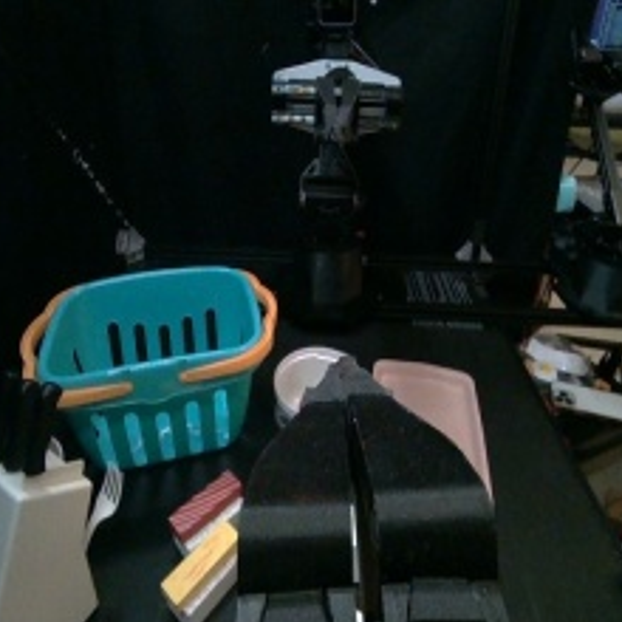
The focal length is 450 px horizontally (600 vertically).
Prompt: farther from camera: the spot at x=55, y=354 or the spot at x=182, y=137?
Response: spot at x=182, y=137

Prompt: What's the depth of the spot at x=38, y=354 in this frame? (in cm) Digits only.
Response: 46.6

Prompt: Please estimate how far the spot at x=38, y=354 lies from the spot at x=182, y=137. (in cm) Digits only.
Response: 47.9

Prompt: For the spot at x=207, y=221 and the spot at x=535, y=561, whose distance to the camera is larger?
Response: spot at x=207, y=221

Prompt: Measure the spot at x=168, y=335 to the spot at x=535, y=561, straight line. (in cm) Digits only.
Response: 48.2

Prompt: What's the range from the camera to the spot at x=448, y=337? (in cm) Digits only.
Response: 69.5

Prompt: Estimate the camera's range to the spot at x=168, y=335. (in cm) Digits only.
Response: 61.1

